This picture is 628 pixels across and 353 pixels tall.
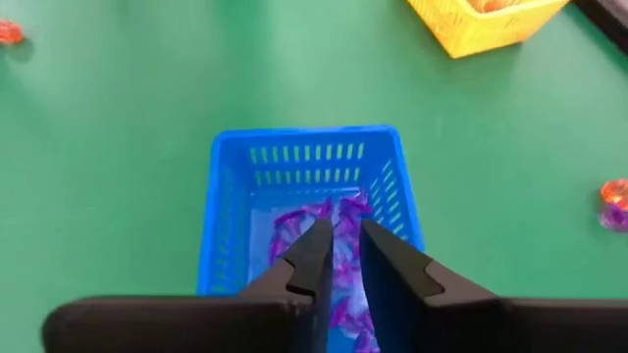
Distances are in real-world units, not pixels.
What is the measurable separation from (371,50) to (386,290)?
0.932 ft

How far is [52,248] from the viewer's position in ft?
0.703

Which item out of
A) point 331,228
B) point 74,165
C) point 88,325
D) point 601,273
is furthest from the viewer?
point 74,165

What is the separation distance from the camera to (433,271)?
6.8 cm

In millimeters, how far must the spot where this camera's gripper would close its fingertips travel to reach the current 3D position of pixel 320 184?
125

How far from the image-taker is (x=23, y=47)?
11.83 inches

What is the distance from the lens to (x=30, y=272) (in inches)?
8.14

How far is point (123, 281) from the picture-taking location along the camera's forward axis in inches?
8.09

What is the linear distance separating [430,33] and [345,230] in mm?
234

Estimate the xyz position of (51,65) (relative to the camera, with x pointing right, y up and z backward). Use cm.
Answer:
(-24.6, 10.3, -29.1)

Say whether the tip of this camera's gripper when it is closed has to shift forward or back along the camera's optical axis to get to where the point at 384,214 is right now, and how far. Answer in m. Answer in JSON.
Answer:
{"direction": "forward", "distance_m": 0.095}

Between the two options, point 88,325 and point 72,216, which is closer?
point 88,325

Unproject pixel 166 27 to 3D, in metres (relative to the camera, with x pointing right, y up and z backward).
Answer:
(-0.153, 0.150, -0.318)

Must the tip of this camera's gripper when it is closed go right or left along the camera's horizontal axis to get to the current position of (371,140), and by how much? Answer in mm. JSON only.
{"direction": "right", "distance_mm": 23}

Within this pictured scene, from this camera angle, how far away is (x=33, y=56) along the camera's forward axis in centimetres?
29.6

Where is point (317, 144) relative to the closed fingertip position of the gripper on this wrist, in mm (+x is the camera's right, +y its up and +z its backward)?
(-11, 39, -93)

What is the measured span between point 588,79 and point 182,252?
391mm

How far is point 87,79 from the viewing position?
0.933ft

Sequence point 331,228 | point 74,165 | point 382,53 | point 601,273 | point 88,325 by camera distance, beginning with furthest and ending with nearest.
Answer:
point 382,53, point 74,165, point 601,273, point 331,228, point 88,325

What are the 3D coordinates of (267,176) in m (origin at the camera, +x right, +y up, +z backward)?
(-0.035, 0.001, -0.222)

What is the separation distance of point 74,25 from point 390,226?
0.362 metres

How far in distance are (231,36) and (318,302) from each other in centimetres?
31.2

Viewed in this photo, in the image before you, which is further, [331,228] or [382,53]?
[382,53]

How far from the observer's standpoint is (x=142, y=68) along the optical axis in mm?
293

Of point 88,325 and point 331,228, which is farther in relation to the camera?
point 331,228

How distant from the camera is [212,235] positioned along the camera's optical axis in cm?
16.3

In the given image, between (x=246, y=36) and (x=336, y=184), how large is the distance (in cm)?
18.6
